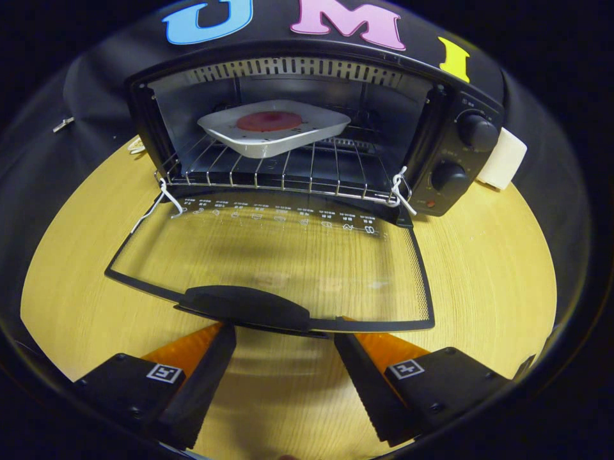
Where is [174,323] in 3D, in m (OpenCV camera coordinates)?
(-0.112, 0.093, 0.137)

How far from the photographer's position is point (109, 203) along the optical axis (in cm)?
23.3

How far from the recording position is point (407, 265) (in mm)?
194

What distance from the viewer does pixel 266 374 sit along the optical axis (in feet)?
0.393

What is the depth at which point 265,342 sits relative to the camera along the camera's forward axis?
0.453 feet

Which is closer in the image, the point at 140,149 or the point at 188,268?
the point at 188,268

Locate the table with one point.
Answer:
(485, 268)

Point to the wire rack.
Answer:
(281, 169)

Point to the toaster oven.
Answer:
[313,128]

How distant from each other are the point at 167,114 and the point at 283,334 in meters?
0.258

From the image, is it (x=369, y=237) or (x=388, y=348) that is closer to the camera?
(x=388, y=348)

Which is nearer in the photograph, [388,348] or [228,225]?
[388,348]

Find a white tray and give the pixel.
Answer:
(275, 138)

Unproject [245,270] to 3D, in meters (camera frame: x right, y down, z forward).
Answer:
(-0.054, 0.042, 0.179)

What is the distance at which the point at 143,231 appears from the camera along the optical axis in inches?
7.82

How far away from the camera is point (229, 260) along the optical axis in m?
0.185

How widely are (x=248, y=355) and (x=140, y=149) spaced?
0.502 meters

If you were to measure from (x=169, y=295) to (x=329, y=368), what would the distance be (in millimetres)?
154

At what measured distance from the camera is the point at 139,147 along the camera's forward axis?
12.87 inches

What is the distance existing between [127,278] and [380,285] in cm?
25.7

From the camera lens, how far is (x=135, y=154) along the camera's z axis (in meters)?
0.344
